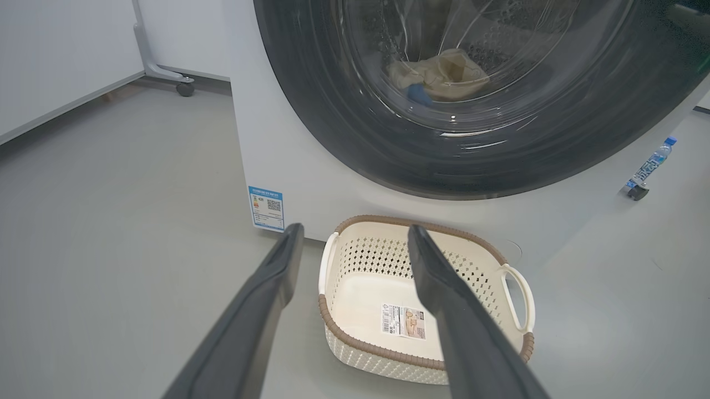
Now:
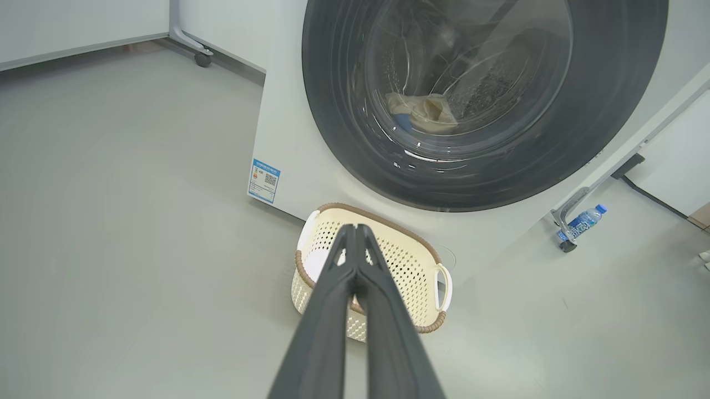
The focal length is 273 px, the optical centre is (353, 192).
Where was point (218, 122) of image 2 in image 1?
[212, 151]
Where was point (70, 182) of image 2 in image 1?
[62, 260]
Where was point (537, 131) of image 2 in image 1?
[614, 58]
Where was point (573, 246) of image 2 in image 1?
[645, 191]
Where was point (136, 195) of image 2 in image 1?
[133, 257]
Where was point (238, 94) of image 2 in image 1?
[229, 115]
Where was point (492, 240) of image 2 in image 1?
[566, 217]
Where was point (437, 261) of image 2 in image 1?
[501, 262]
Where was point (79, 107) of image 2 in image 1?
[64, 174]
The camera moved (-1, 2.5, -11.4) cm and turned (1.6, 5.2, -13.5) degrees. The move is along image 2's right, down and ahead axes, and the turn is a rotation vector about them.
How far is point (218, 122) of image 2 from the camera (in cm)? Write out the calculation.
In image 1: (212, 151)
Lens distortion: small
Without the rotation = (212, 151) rotated by (-1.6, -5.2, 13.5) degrees = (194, 121)
Parallax in x = 194 − 218 = -24 px
Pixels from centre = 194 − 353 = -159 px
Depth = (focal length × move right − pixels from centre × move ahead) ÷ parallax = (273 × (-1) − (-159) × (-11.4)) ÷ (-24) = (-273 − 1812.6) ÷ (-24) = -2085.6 ÷ (-24) = 86.9 cm
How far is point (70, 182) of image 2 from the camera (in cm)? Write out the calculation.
In image 1: (62, 260)
Lens distortion: too large to triangulate
Depth ≈ 53.6 cm
